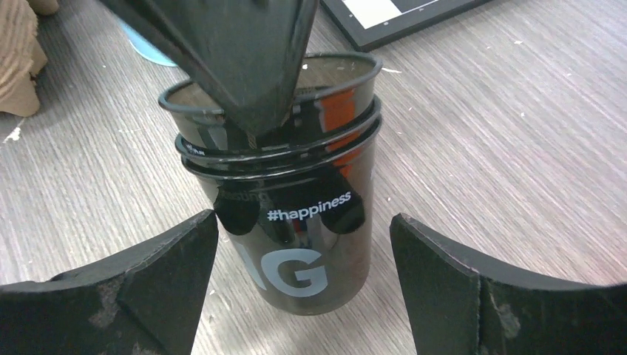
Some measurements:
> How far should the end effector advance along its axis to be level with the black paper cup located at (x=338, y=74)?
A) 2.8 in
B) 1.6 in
B) 1.6 in
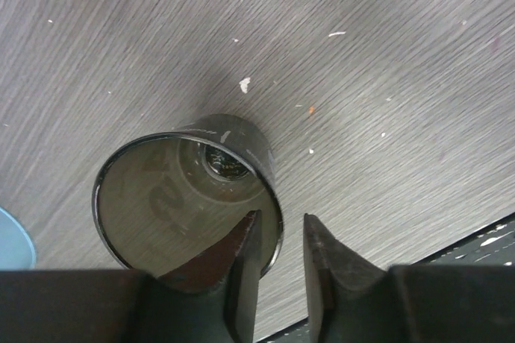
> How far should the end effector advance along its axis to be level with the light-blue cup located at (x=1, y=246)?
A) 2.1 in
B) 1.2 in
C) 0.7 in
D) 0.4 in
A) 2.1 in
